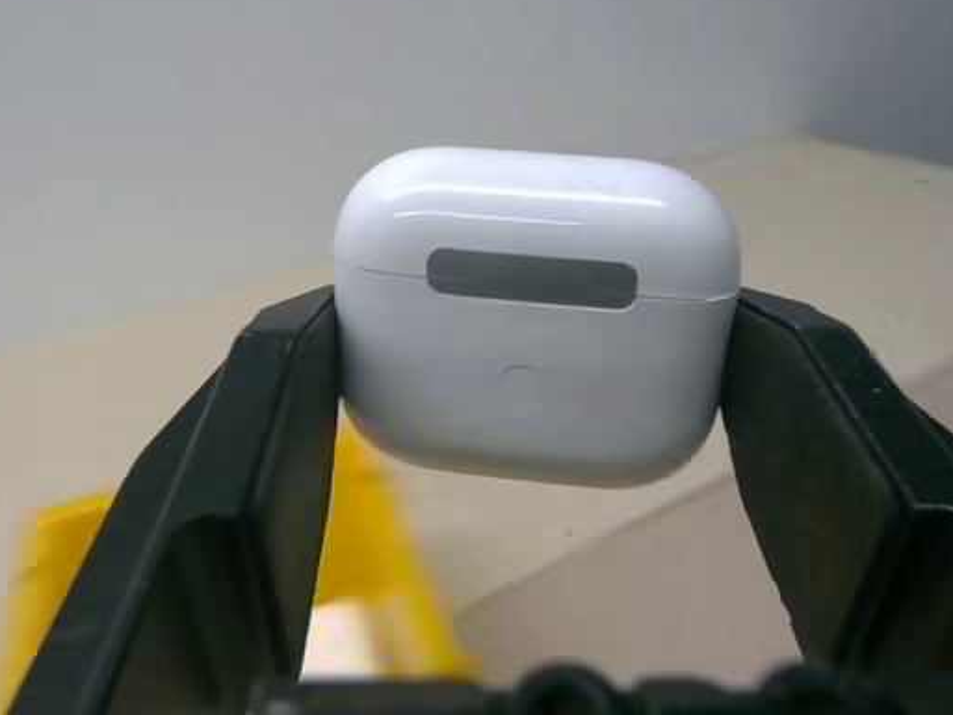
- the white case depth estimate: 8.7 cm
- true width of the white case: 4.7 cm
